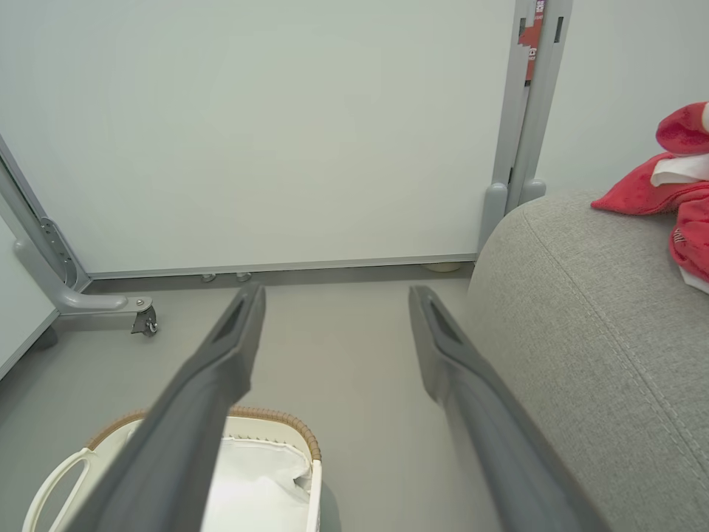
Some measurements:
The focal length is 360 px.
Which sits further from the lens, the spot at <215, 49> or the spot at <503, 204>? spot at <503, 204>
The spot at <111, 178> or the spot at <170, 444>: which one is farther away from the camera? spot at <111, 178>
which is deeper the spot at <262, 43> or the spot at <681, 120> spot at <262, 43>
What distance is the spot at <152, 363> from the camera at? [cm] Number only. 70.2
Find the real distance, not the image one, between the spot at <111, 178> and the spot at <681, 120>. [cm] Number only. 85.9
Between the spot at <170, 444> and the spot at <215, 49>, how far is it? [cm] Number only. 66.9
